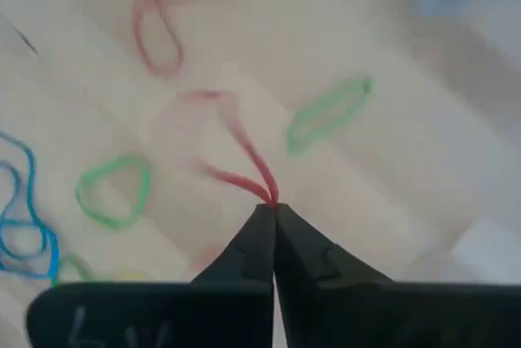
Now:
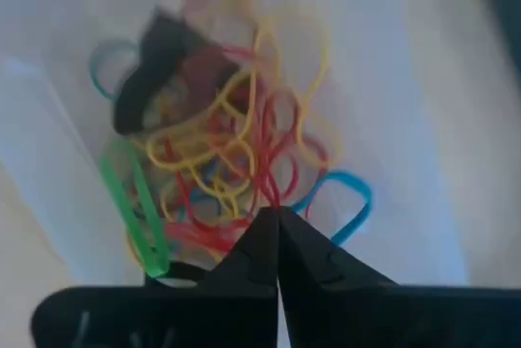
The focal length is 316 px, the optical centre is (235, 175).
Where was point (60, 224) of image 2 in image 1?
out of view
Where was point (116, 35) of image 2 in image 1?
out of view
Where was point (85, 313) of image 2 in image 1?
on the gripper
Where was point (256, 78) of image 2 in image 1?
out of view
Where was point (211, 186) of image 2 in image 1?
out of view
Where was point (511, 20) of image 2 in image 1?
out of view
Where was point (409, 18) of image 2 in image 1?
out of view
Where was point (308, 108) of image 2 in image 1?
out of view
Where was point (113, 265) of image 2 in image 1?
out of view
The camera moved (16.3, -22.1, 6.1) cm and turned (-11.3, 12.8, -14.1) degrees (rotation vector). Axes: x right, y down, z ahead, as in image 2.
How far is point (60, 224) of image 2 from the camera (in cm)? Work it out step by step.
Match in image 1: out of view, so can't triangulate
Depth by eye ≈ 17.1 cm
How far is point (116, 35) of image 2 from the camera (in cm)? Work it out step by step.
Match in image 1: out of view, so can't triangulate
Depth by eye ≈ 15.7 cm
